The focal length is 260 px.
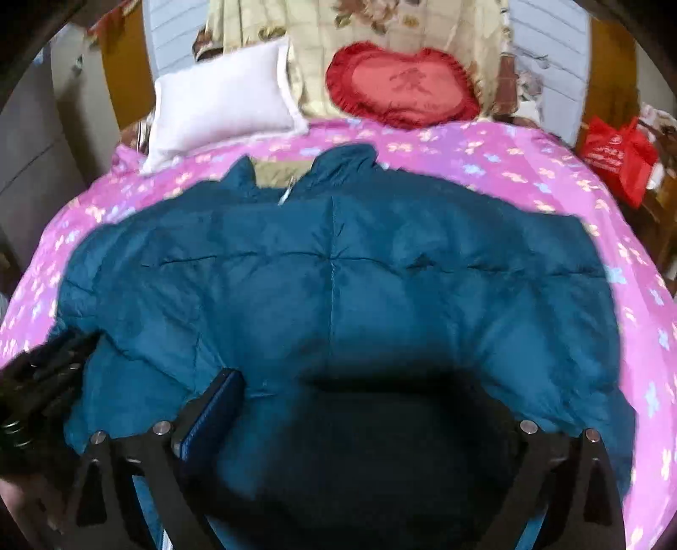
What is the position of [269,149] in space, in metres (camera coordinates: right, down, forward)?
(-0.131, -0.279, 0.411)

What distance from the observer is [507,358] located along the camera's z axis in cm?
12.0

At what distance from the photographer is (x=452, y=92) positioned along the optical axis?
52.0 centimetres

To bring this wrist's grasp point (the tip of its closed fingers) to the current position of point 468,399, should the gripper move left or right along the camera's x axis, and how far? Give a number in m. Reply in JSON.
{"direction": "right", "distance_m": 0.050}

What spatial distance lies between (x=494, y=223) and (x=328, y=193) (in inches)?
5.70

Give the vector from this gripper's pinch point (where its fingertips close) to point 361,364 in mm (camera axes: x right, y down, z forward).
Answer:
(9, -5, 0)

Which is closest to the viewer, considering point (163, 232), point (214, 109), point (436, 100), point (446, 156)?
point (163, 232)

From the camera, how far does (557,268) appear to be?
5.64 inches

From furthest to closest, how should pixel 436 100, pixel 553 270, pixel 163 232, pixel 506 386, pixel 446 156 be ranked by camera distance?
1. pixel 436 100
2. pixel 446 156
3. pixel 163 232
4. pixel 553 270
5. pixel 506 386

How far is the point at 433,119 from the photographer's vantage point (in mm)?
540

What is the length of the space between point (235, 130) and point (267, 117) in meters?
0.079

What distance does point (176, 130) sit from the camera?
43.1 centimetres

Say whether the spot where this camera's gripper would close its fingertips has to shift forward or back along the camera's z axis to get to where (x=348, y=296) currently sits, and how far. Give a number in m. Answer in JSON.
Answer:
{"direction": "forward", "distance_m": 0.025}

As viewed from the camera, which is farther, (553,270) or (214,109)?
(214,109)

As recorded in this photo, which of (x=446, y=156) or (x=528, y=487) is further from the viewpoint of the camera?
(x=446, y=156)

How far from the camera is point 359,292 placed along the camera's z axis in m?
0.155

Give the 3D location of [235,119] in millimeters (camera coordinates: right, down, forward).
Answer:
(-237, -412, 453)

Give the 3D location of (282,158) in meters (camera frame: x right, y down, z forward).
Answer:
(-0.093, -0.232, 0.373)

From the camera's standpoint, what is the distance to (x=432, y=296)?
0.490ft

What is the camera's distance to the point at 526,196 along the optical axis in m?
0.288

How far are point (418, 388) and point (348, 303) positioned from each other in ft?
0.204

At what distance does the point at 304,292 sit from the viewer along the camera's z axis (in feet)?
0.522

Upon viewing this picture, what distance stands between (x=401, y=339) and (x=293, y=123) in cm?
57.6

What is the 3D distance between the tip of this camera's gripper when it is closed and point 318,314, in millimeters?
37

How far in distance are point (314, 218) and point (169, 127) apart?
58.3 centimetres

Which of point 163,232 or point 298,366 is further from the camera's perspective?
point 163,232

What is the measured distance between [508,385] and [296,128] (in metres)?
0.611
